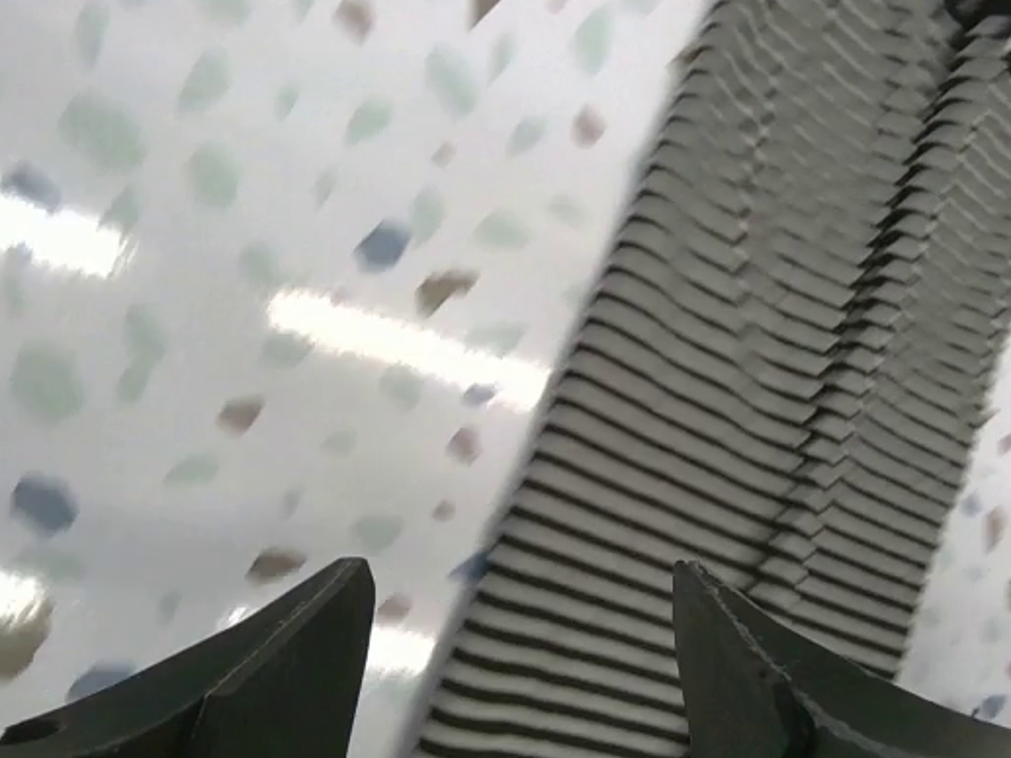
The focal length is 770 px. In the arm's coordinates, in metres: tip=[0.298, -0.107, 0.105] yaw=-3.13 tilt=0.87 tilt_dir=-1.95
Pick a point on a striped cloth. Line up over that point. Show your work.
Striped cloth: pixel (765, 409)
Spot straight below the gripper: (401, 512)
Error right in the image: about 0.140 m
Error up in the image: about 0.032 m
Image right, in the arm's axes = (cos(yaw), sin(yaw)) = (cos(-3.13), sin(-3.13)) = (-1.000, -0.012)
Image up, in the arm's axes = (-sin(yaw), cos(yaw)) = (0.012, -1.000)
Move = error right * image right + error up * image up = 0.140 * (-1.000, -0.012) + 0.032 * (0.012, -1.000) = (-0.140, -0.034) m
New position = tip + move = (0.298, -0.107) + (-0.140, -0.034) = (0.158, -0.141) m
Length of the move = sqrt((-0.140)^2 + (-0.034)^2) = 0.144 m
Lined up already (within 0.02 m)? 0.144 >= 0.02, so no
